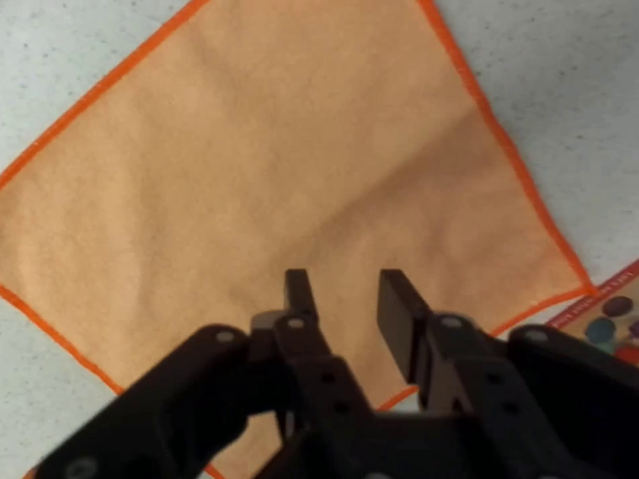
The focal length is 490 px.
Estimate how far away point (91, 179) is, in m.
0.262
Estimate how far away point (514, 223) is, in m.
0.288
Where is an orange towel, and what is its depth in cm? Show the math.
Location: (248, 180)
Opposite edges: (55, 340), (482, 94)
Size in the image = √((482 − 55)² + (340 − 94)²) = 493 px
Physical size ≈ 27.9 cm
Depth = focal length × physical size ÷ size in the image = 490 × 27.9 ÷ 493 = 27.7 cm
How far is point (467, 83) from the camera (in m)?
0.255
